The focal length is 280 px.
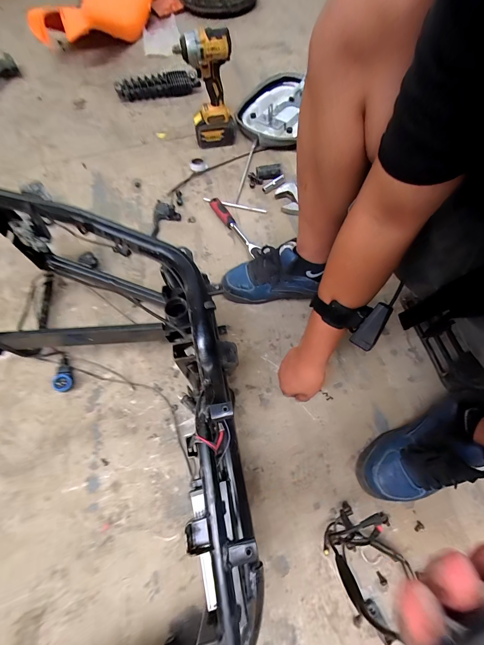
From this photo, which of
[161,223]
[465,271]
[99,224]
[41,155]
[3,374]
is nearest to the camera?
[465,271]

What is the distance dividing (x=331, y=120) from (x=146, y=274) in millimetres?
495

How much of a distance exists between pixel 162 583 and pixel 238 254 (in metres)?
0.657

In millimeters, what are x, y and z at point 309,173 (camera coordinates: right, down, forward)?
(98, -216, 406)

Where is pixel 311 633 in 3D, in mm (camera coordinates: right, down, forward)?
(105, 469, 421)

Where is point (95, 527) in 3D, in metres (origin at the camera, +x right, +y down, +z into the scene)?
(-0.248, 0.347, 0.472)

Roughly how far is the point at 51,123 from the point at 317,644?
4.653 ft

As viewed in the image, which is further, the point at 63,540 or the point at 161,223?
the point at 161,223

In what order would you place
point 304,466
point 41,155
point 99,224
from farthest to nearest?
point 41,155 → point 304,466 → point 99,224

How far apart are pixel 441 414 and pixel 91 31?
5.005ft

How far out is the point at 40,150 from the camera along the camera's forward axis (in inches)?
33.53

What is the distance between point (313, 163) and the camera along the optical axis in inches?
15.33

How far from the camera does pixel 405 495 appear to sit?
1.511 ft

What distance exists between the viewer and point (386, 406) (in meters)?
0.561

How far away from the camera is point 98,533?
0.468m

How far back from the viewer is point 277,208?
0.774 meters

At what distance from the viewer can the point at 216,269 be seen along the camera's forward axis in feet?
2.312

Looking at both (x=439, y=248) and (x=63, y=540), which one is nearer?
(x=439, y=248)

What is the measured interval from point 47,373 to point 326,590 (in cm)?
64.3

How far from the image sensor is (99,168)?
83.6 cm

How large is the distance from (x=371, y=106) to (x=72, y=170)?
33.77 inches

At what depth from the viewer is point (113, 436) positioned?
53.5cm

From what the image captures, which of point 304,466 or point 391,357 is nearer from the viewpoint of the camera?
point 304,466
